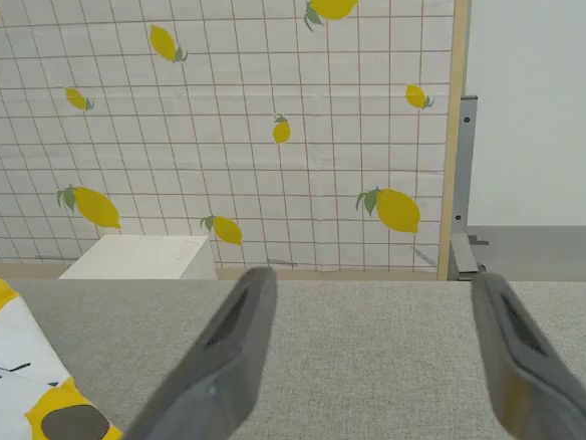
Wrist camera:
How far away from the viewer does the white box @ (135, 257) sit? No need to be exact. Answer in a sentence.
I'd estimate 0.95 m.
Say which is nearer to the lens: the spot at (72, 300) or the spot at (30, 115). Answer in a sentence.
The spot at (72, 300) is closest.
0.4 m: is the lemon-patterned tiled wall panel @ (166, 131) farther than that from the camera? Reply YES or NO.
YES
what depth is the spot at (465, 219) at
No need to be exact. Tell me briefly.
1.00 m or so.
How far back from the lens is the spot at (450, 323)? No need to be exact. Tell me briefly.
Somewhere near 0.36 m.
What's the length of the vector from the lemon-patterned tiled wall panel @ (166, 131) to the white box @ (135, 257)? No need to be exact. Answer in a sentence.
They're about 0.24 m apart.
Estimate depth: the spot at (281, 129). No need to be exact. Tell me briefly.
Somewhere near 0.86 m.
